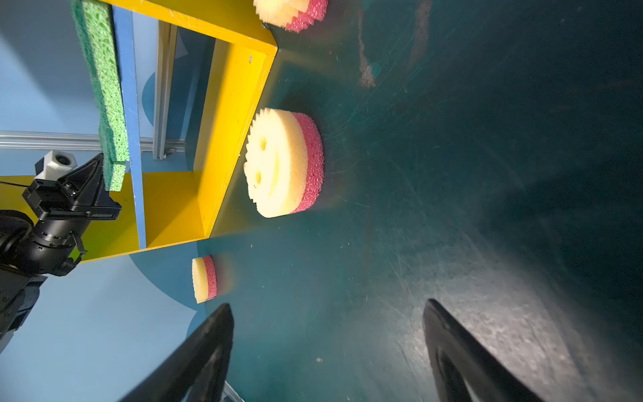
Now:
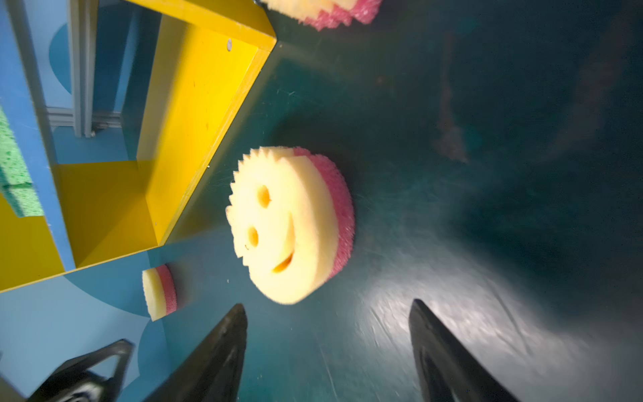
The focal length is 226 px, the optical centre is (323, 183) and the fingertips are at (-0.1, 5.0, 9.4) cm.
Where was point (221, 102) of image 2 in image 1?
[246, 100]
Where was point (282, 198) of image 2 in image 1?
[272, 140]
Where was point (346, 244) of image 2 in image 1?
[316, 168]
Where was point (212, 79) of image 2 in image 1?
[240, 86]
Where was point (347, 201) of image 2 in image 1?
[317, 139]
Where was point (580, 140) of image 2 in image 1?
[421, 49]
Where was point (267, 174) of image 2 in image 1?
[264, 125]
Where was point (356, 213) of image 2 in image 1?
[324, 148]
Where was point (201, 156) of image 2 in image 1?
[235, 145]
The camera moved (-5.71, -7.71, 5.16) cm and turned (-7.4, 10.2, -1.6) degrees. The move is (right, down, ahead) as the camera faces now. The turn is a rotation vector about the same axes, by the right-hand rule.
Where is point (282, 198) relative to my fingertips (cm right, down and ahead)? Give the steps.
Same point in image 1: (272, 140)
Lens distortion: small
Without the rotation = (272, 140) rotated by (7.4, -10.2, 1.6) degrees = (226, 103)
Shift in y = 103 − 198 = -95 px
Pixels from centre = 103 − 183 = -80 px
Depth = (focal length × move down − pixels from centre × move ahead) ÷ shift = (226 × (-7.71) − (-80) × 5.16) ÷ (-95) = (-1742.46 − (-412.8)) ÷ (-95) = -1329.66 ÷ (-95) = 14.0 cm
Right of the camera = (x − centre x) × depth ÷ focal length = (282 − 323) × 14.0 ÷ 226 = -2.5 cm
Down from the camera = (y − centre y) × depth ÷ focal length = (198 − 183) × 14.0 ÷ 226 = 0.9 cm
Offset = (right, down, depth) − fingertips = (-2.5, 0.9, 14.0) − (-0.1, 5.0, 9.4) = (-2.4, -4.1, 4.6) cm
Between the fingers? no
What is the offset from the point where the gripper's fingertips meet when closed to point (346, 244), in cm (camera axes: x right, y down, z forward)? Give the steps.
Same point in image 1: (316, 168)
Lens distortion: small
Without the rotation = (316, 168) rotated by (7.4, -10.2, 1.6) degrees = (275, 137)
Shift in y = 137 − 244 = -107 px
Pixels from centre = 137 − 183 = -46 px
Depth = (focal length × move down − pixels from centre × move ahead) ÷ shift = (226 × (-7.71) − (-46) × 5.16) ÷ (-107) = (-1742.46 − (-237.36)) ÷ (-107) = -1505.1 ÷ (-107) = 14.1 cm
Right of the camera ≈ 1.4 cm
Down from the camera ≈ 3.5 cm
Offset = (right, down, depth) − fingertips = (1.4, 3.5, 14.1) − (-0.1, 5.0, 9.4) = (1.5, -1.5, 4.7) cm
Between the fingers? no
